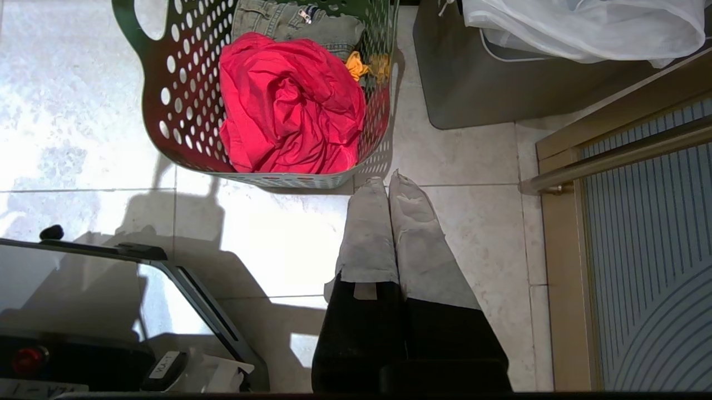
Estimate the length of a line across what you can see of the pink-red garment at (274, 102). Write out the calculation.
Real span ≈ 22.2 cm
Edges: (224, 101), (365, 105)
Span in pixels = √((365 - 224)² + (105 - 101)²) = 141 px
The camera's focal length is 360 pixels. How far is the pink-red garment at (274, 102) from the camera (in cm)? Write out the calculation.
Distance from the camera = focal length × real span / span in pixels = 360 × 22.2 / 141 = 56.7 cm
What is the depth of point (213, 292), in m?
0.646
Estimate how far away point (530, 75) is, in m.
0.486
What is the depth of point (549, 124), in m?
0.745
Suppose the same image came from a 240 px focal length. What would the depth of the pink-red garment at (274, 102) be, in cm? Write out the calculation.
Distance from the camera = focal length × real span / span in pixels = 240 × 22.2 / 141 = 37.8 cm
